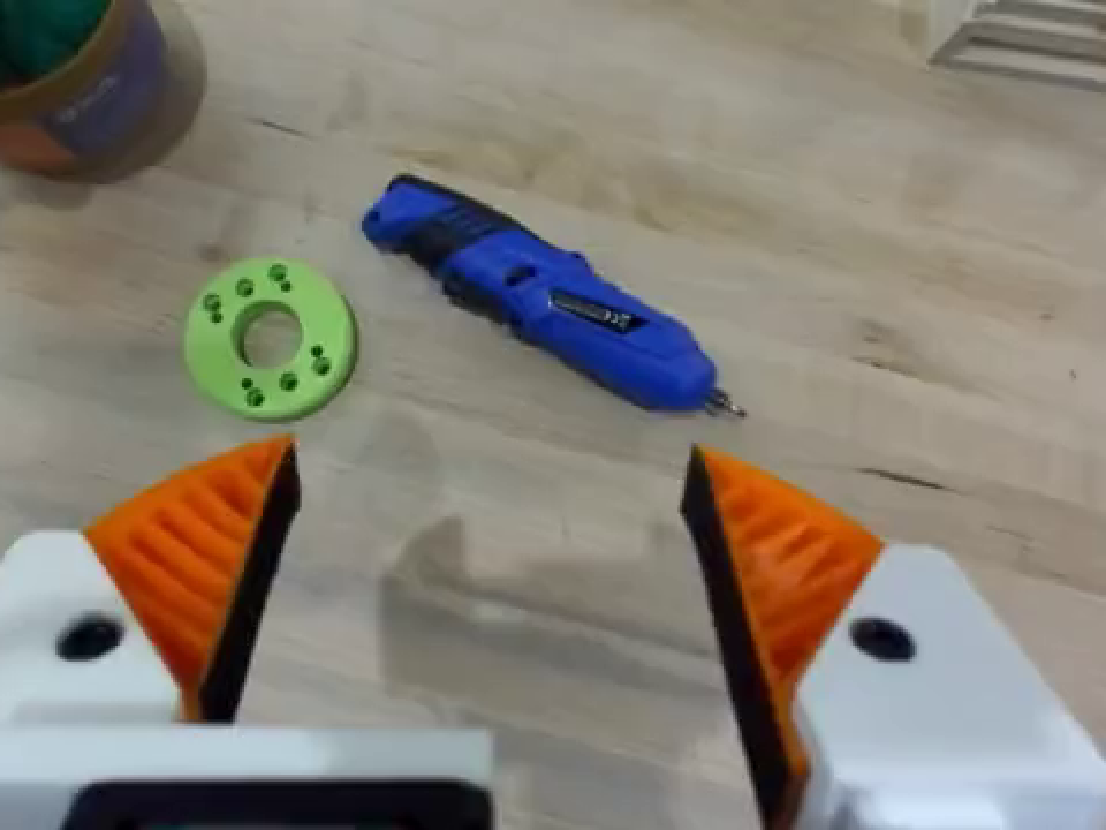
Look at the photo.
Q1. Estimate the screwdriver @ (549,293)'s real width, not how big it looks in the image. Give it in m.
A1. 0.045 meters

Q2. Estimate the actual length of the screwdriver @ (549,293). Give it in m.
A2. Around 0.184 meters, longest side.

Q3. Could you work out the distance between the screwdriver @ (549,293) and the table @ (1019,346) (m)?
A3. It comes to 0.234 meters.

